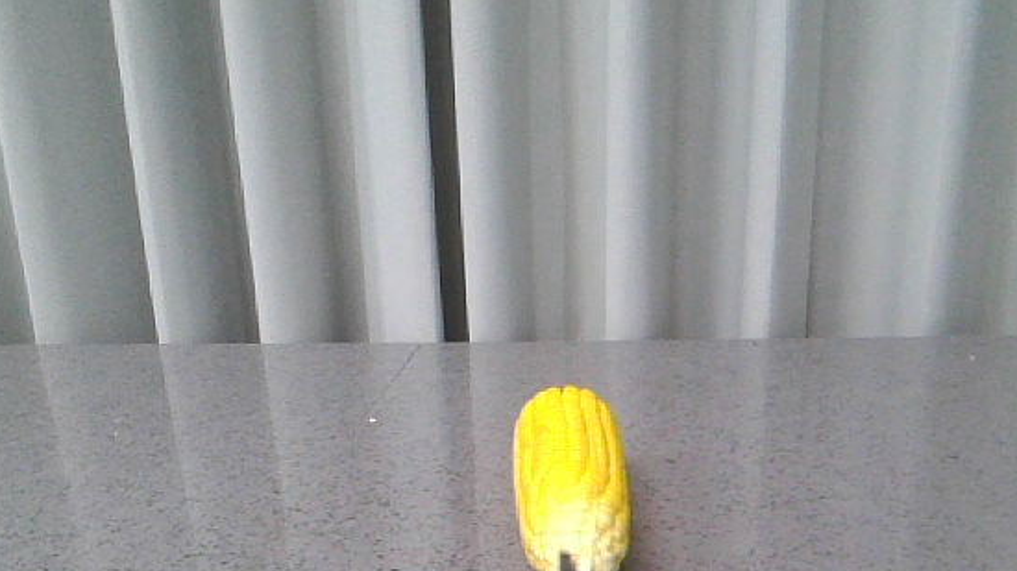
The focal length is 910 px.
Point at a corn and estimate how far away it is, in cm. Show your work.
Position in the image: (570, 461)
Edge pixels: (515, 494), (629, 479)
Span in the image = √((629 - 515)² + (494 - 479)²) = 115 px
True span ≈ 4.7 cm
Depth = focal length · true span / span in the image = 910 · 4.7 / 115 = 37.2 cm
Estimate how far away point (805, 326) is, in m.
0.74
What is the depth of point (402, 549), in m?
0.39
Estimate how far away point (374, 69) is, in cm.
69.5
